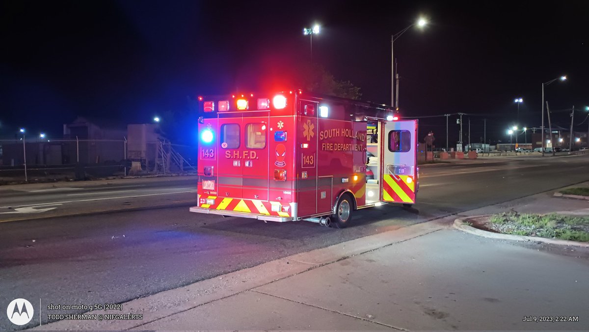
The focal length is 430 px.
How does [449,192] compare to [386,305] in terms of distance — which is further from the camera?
[449,192]

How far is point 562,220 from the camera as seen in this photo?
966 cm

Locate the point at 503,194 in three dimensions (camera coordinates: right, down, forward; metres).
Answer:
(7.87, 1.06, 16.11)

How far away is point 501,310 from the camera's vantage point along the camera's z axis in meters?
4.71

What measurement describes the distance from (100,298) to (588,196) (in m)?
15.2

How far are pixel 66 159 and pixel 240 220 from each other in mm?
31472

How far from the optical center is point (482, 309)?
15.5 ft

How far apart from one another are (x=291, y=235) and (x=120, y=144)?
32518 millimetres

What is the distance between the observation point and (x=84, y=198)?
44.8 ft

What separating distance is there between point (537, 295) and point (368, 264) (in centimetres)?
225

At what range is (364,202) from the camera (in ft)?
32.8

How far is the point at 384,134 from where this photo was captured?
35.3ft

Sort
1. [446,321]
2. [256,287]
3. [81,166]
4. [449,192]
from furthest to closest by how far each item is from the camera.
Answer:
[81,166] > [449,192] > [256,287] > [446,321]

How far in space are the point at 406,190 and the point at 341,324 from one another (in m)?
6.76

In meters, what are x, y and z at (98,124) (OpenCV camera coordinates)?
(-18.93, -4.00, 41.25)

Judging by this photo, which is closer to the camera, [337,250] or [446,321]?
[446,321]

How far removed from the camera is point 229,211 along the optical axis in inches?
342

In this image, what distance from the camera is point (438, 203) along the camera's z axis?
44.9 feet

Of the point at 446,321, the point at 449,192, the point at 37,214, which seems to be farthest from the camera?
the point at 449,192

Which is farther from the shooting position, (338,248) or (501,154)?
(501,154)

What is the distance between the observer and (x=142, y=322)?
14.2 ft

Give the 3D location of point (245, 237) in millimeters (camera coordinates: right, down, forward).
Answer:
(-964, 1410, 8438)

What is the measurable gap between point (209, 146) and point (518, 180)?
18344 millimetres
